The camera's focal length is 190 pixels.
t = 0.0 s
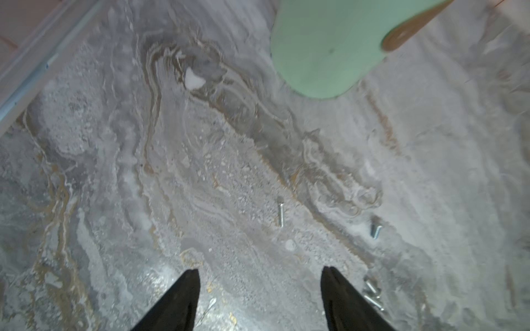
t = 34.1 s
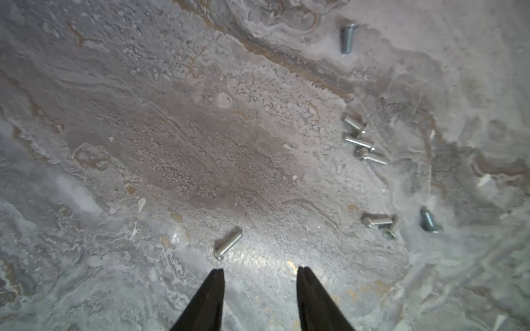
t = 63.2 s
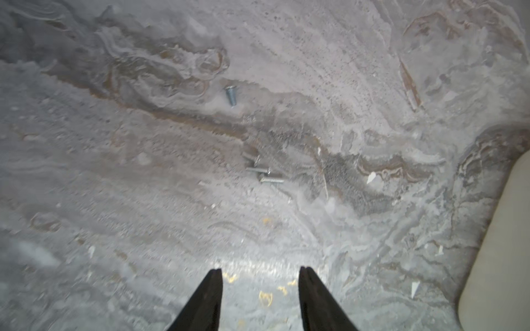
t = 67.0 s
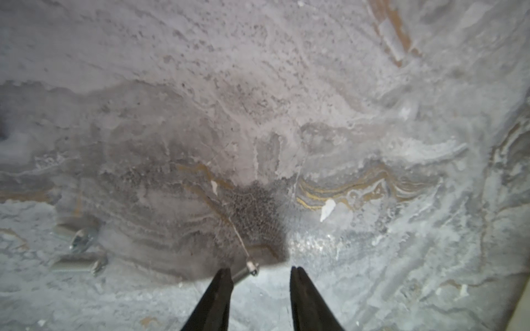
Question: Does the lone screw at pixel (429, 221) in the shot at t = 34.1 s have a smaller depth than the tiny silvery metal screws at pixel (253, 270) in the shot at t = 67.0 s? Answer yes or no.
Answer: no

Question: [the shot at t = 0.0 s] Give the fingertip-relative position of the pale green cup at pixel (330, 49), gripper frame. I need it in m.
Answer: right: 0.050, up: 0.100 and forward: 0.094

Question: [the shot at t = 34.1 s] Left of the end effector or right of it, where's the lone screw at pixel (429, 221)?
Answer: right

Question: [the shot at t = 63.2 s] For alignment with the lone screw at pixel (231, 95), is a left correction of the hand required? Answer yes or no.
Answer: yes

